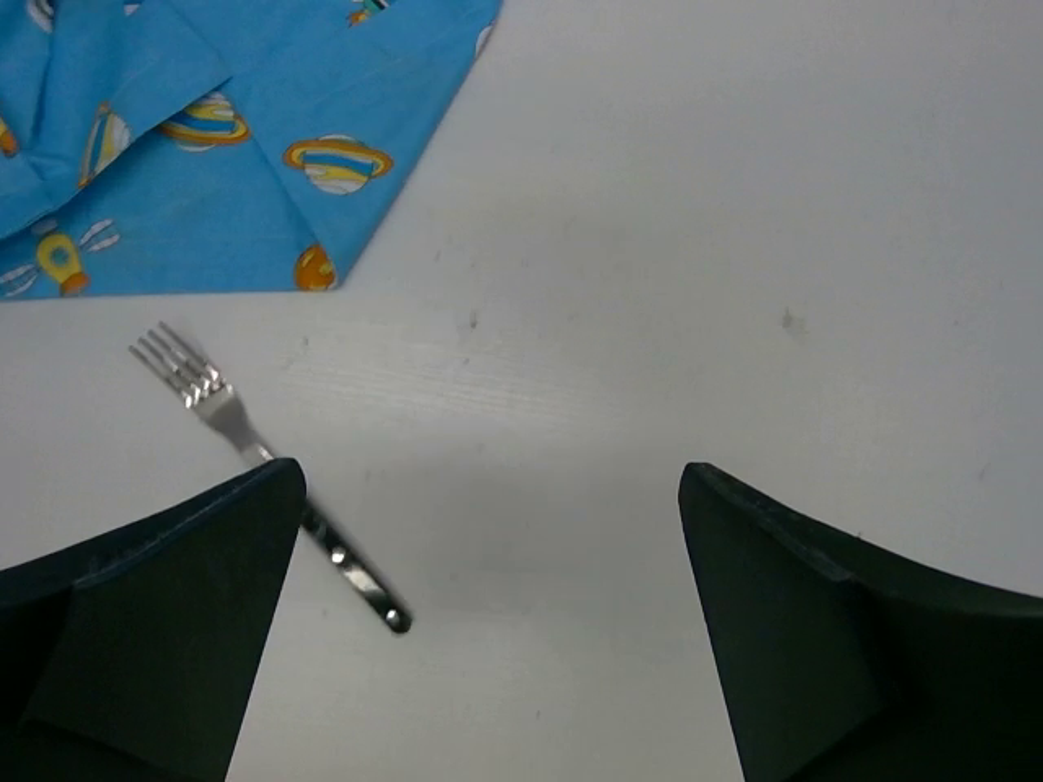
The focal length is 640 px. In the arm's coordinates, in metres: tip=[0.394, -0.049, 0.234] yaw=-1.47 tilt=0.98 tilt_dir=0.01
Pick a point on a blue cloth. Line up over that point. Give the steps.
Blue cloth: at (211, 131)
Going straight down, the gripper lands at: (460, 464)
Gap right in the image ≈ -0.145 m
Gap up in the image ≈ 0.190 m
Image right, in the arm's axes = (cos(yaw), sin(yaw)) = (cos(-1.47), sin(-1.47)) = (0.101, -0.995)
Image up, in the arm's axes = (-sin(yaw), cos(yaw)) = (0.995, 0.101)
Move = gap right × image right + gap up × image up = -0.145 × (0.101, -0.995) + 0.190 × (0.995, 0.101) = (0.174, 0.163) m
Goal = tip + move = (0.394, -0.049) + (0.174, 0.163) = (0.568, 0.114) m
Length of the move = √(0.174² + 0.163²) = 0.238 m
Lined up already (within 0.02 m)? 0.238 ≥ 0.02, so no
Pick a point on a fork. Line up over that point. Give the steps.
Fork: at (246, 432)
Going straight down, the gripper lands at: (460, 464)
Gap right in the image ≈ -0.119 m
Gap up in the image ≈ 0.018 m
Image right, in the arm's axes = (cos(yaw), sin(yaw)) = (cos(-1.47), sin(-1.47)) = (0.101, -0.995)
Image up, in the arm's axes = (-sin(yaw), cos(yaw)) = (0.995, 0.101)
Move = gap right × image right + gap up × image up = -0.119 × (0.101, -0.995) + 0.018 × (0.995, 0.101) = (0.006, 0.120) m
Goal = tip + move = (0.394, -0.049) + (0.006, 0.120) = (0.400, 0.071) m
Length of the move = √(0.006² + 0.120²) = 0.120 m
Lined up already (within 0.02 m)? 0.120 ≥ 0.02, so no
